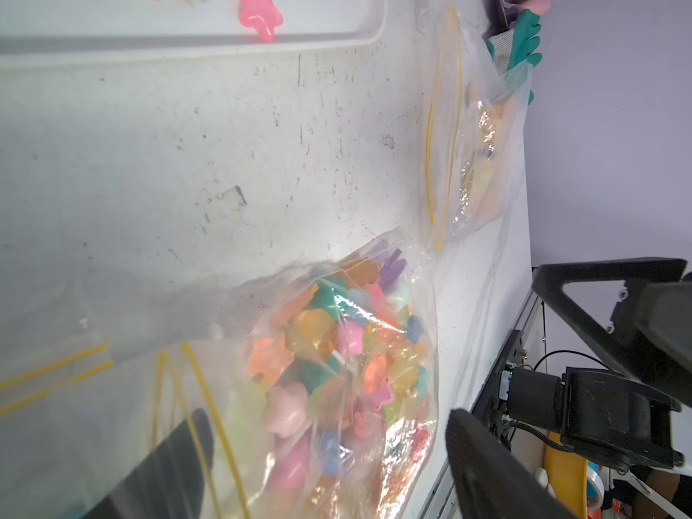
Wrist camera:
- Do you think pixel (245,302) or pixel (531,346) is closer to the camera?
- pixel (245,302)
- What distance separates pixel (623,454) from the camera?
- 30.4 cm
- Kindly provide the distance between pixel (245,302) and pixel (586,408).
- 37.8 cm
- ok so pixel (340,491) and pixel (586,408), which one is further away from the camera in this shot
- pixel (586,408)
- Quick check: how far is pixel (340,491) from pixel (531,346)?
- 53.3 cm
